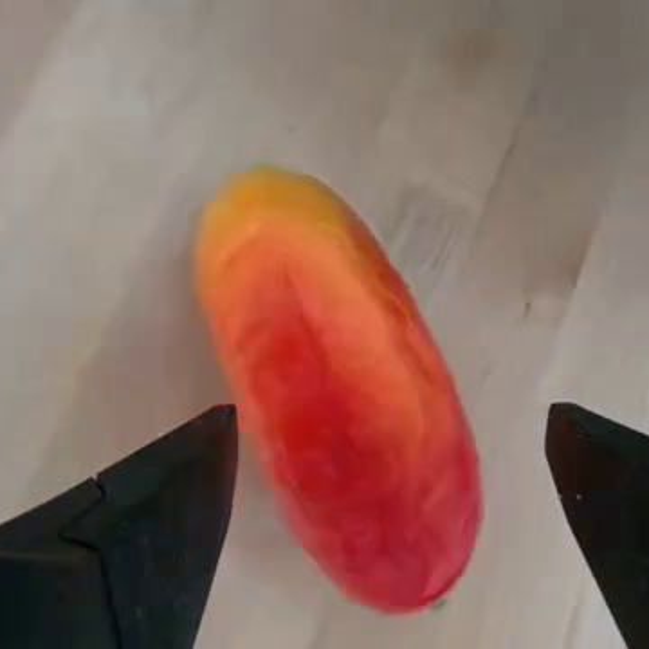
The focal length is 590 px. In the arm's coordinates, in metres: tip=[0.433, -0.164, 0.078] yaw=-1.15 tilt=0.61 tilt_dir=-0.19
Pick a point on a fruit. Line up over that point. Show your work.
Fruit: pixel (341, 386)
Going straight down, the gripper lands at: (351, 424)
Offset right in the image ≈ -0.002 m
Offset up in the image ≈ 0.008 m
Image right, in the arm's axes = (cos(yaw), sin(yaw)) = (cos(-1.15), sin(-1.15)) = (0.408, -0.913)
Image up, in the arm's axes = (-sin(yaw), cos(yaw)) = (0.913, 0.408)
Move = offset right × image right + offset up × image up = -0.002 × (0.408, -0.913) + 0.008 × (0.913, 0.408) = (0.006, 0.005) m
Goal = tip + move = (0.433, -0.164) + (0.006, 0.005) = (0.439, -0.159) m
Distance to move = √(0.006² + 0.005²) = 0.008 m
Lined up to begin with (within 0.02 m)? 0.008 < 0.02, so yes
